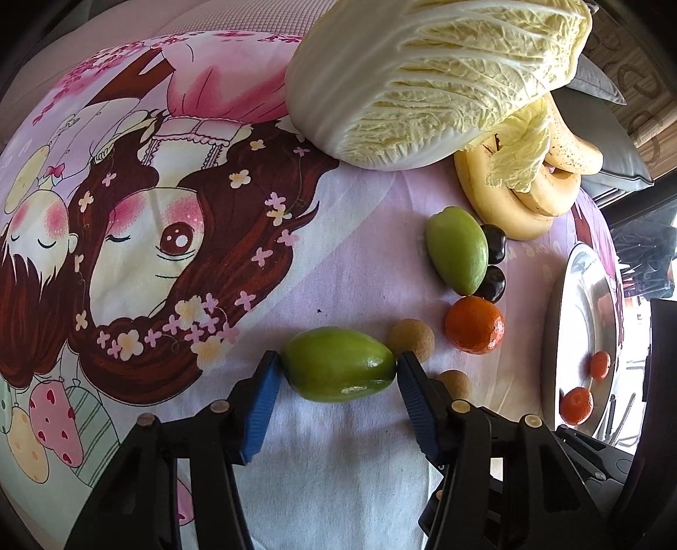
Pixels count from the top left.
The span of the green fruit at 330,363 along its longest direction is 2 in.
In this image, the depth of the cartoon-print cloth is roughly 5 in.
From the camera's viewpoint, the closer of the dark cherry at 497,239 and the green fruit at 330,363 is the green fruit.
Relative to the camera, the tangerine at 473,323 sits at a depth of 5 in.
